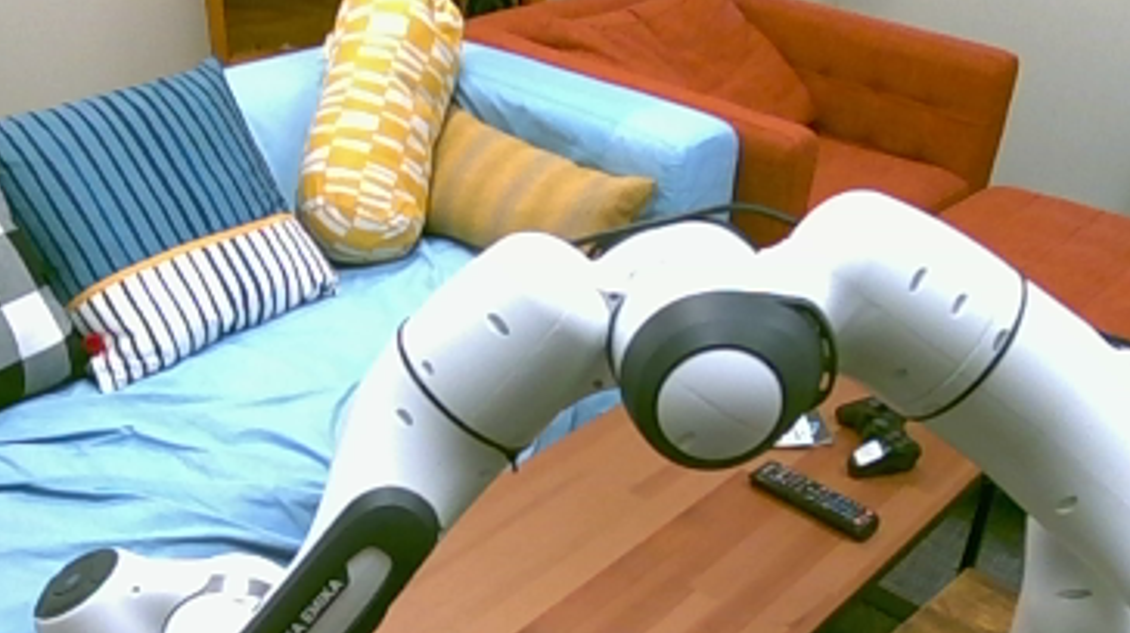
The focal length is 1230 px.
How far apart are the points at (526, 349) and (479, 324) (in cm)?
3.1
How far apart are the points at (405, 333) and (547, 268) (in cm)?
10.6
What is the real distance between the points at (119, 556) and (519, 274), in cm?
35.3
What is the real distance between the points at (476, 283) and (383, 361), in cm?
8.2
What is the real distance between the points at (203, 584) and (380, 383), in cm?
20.6
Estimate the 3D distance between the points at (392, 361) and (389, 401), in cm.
2.7
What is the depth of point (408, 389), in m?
0.750
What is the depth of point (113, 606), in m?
0.830
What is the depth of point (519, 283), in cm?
72.5
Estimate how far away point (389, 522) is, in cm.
74.0
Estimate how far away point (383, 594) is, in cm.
75.8
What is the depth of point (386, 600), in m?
0.762
